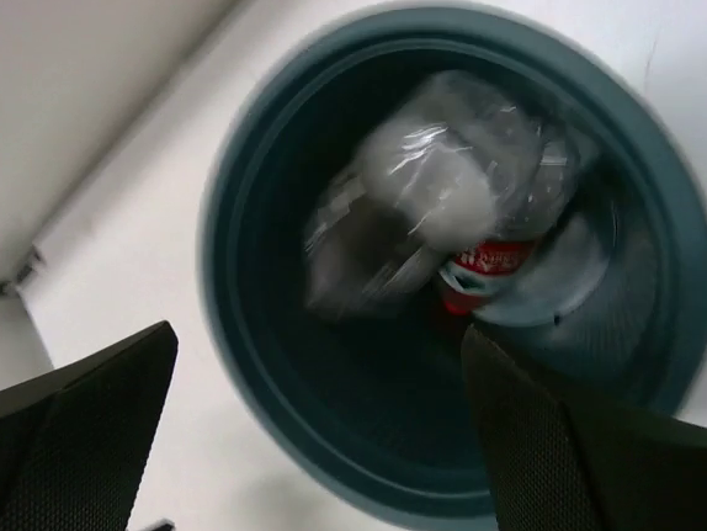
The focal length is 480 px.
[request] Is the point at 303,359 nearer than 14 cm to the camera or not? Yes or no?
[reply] no
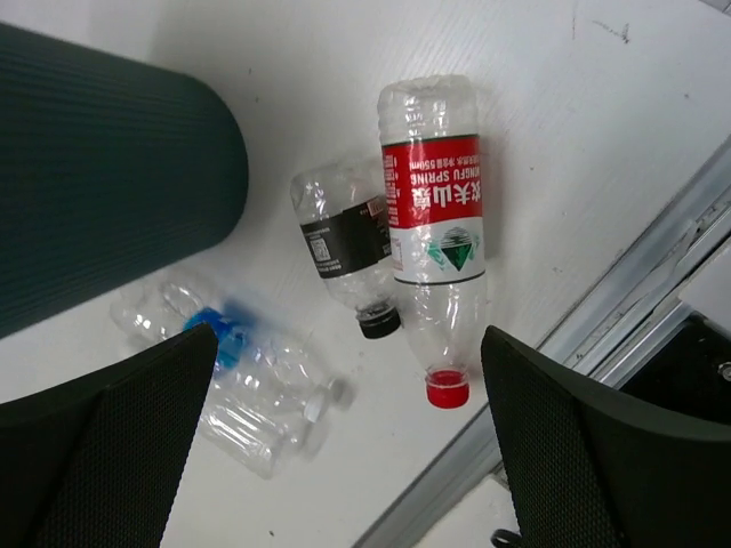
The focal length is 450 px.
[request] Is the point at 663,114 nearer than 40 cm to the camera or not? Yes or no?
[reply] yes
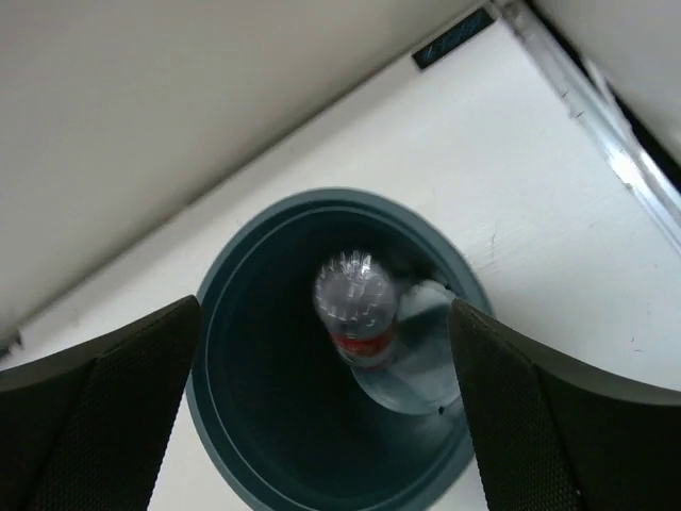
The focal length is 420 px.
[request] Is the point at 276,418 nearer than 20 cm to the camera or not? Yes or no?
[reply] no
